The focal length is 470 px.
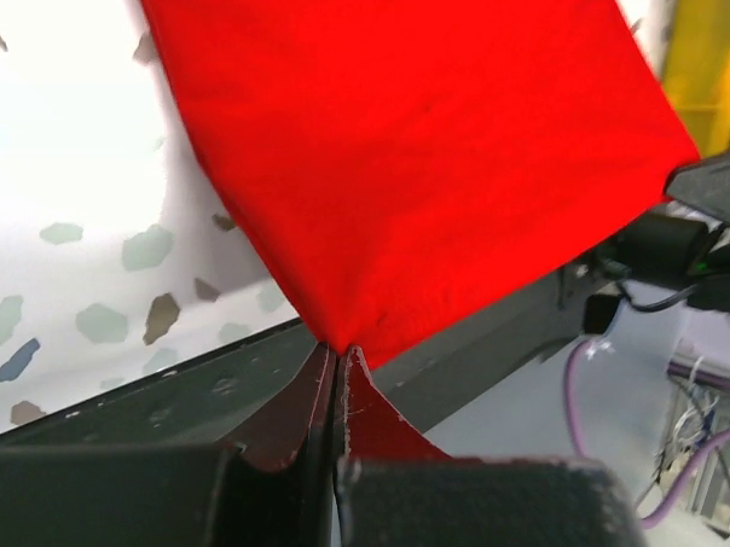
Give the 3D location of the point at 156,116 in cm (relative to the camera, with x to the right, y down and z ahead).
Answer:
(-7.0, -5.3, 15.8)

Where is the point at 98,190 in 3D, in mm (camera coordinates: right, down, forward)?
(-87, -27, 153)

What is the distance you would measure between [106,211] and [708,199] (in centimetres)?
27.8

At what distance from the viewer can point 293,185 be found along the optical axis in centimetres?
17.5

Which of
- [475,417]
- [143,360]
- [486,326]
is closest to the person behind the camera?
[143,360]

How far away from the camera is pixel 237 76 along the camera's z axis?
0.166 metres

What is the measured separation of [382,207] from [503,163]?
0.219 feet

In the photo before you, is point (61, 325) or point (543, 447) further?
point (543, 447)

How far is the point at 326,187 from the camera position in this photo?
18.0 centimetres

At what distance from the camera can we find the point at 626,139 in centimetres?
23.7

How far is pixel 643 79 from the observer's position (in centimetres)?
24.7

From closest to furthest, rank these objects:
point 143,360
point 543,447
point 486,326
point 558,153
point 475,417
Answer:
point 143,360 → point 558,153 → point 486,326 → point 475,417 → point 543,447

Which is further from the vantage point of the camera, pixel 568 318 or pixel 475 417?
pixel 568 318

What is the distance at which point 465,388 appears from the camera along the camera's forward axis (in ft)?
1.052

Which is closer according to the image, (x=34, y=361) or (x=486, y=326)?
(x=34, y=361)

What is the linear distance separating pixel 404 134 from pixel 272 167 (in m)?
0.061

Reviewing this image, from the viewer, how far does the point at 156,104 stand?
0.158m

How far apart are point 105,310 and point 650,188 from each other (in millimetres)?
258

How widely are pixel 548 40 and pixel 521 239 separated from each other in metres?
0.113

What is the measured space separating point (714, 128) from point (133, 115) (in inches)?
17.22

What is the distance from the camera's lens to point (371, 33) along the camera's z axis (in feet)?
0.630

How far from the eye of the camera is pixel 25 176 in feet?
0.458

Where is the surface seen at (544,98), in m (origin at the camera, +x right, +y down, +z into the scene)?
(0.088, -0.086, 0.230)
